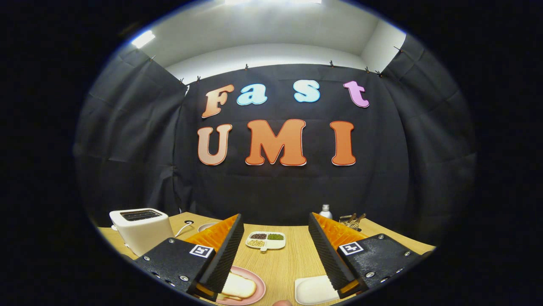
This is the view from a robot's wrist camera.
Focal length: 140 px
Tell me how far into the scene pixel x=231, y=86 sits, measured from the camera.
~100.8 cm
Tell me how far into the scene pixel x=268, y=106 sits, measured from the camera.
~89.4 cm
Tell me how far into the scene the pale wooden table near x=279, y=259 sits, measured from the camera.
~33.8 cm
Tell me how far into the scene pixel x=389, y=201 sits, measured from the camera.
~64.8 cm
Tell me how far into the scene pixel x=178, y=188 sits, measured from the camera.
~92.5 cm
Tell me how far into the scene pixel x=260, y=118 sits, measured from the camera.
~88.6 cm
